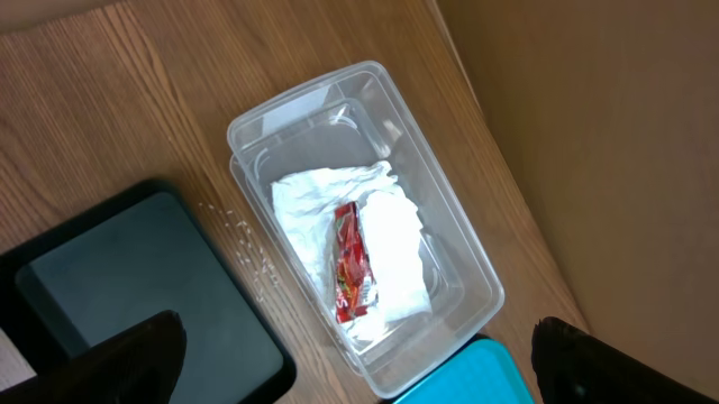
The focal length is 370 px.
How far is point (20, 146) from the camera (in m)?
0.37
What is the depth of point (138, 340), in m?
0.08
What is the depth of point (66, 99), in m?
0.38
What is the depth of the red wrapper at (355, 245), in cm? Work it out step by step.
Actual span ~ 13.0 cm
Edge pixels: (355, 203), (356, 316)
Span in the image = sqrt((356 - 355)**2 + (316 - 203)**2) = 113 px
Depth = focal length * actual span / span in the image = 370 * 13.0 / 113 = 42.6 cm
